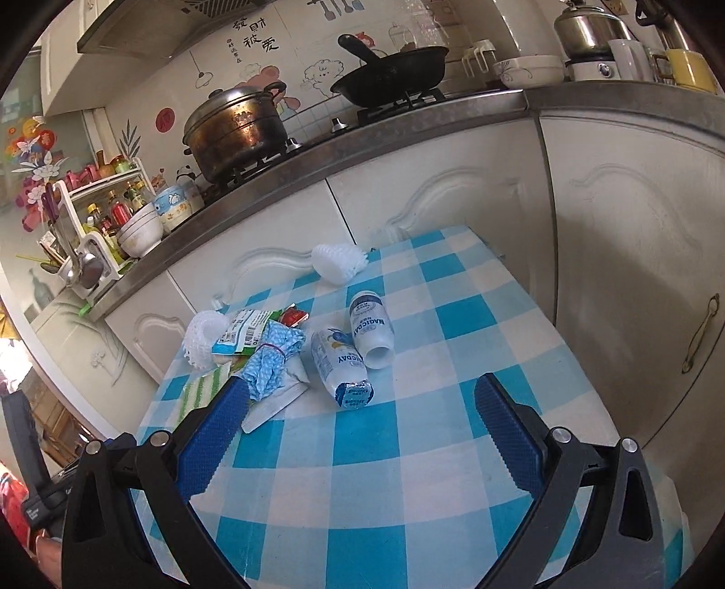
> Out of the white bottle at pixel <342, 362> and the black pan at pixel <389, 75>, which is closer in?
The white bottle.
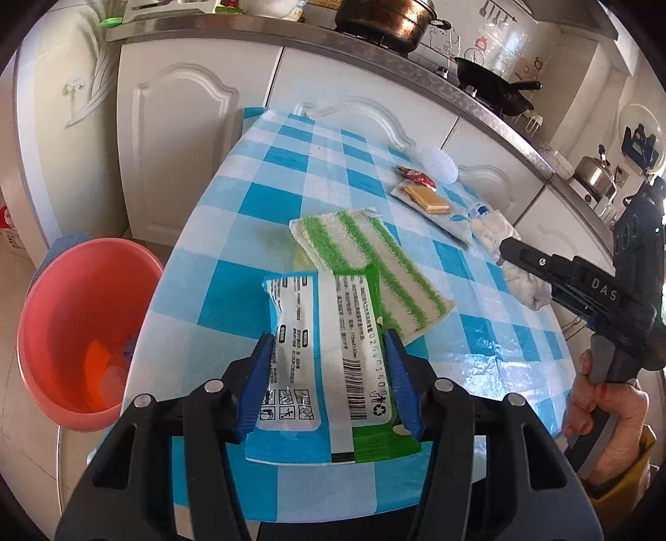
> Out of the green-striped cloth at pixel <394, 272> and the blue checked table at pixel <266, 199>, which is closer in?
The green-striped cloth.
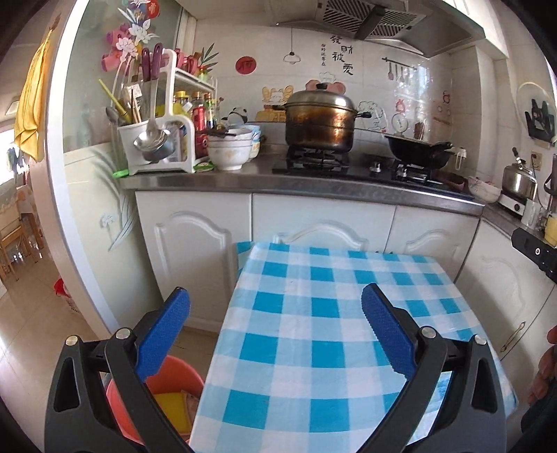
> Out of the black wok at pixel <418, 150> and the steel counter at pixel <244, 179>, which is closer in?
The steel counter.
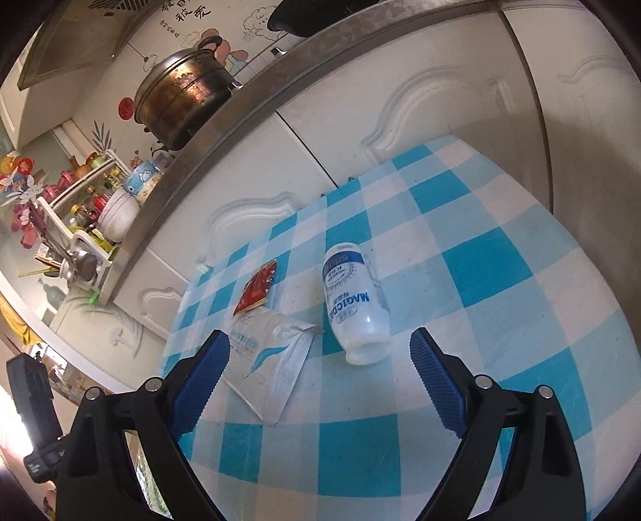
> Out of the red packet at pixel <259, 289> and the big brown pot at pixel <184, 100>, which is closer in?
The red packet.
